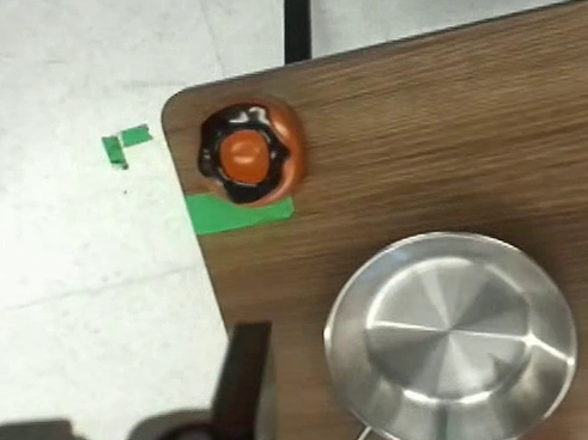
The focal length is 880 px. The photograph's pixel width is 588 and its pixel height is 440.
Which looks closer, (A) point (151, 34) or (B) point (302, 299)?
(B) point (302, 299)

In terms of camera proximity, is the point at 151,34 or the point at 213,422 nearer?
the point at 213,422

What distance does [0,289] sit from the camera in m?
1.40

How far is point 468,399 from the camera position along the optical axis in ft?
1.69

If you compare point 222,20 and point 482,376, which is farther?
point 222,20

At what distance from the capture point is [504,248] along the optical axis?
46.3 cm

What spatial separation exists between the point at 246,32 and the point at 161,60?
0.13 meters

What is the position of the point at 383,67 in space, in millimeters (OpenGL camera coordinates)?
(46, 77, -445)

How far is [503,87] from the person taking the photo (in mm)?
442

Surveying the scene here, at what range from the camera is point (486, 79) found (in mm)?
441

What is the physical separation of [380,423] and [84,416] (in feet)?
3.44

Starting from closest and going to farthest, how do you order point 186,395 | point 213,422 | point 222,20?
1. point 213,422
2. point 222,20
3. point 186,395

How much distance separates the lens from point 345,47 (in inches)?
44.92

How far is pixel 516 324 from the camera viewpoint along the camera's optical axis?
0.49 meters

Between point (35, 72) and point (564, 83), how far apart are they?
967 mm

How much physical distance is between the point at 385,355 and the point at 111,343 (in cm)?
95.5

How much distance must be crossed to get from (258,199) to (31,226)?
3.165ft

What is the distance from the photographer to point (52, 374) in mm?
1442

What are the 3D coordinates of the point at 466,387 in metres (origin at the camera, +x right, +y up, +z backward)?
(0.103, -0.100, -0.513)

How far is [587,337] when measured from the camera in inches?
19.38

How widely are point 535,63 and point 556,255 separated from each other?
110 mm

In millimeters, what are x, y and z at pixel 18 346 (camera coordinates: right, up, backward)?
(-437, -203, -1434)

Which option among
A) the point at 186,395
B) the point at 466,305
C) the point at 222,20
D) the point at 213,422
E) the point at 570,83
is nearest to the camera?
the point at 213,422
